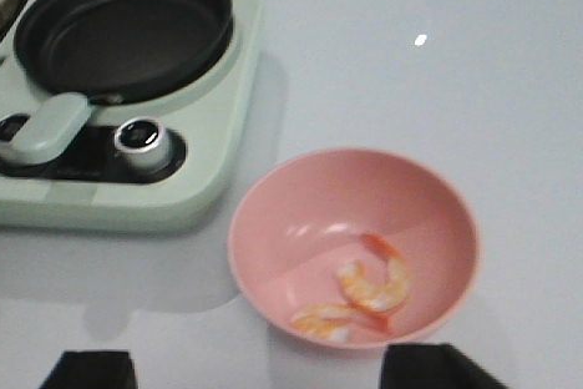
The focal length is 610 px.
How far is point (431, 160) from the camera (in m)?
0.430
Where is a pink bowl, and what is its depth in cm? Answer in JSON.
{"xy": [298, 226], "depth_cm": 37.8}
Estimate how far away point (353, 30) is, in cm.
52.9
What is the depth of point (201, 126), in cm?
39.7
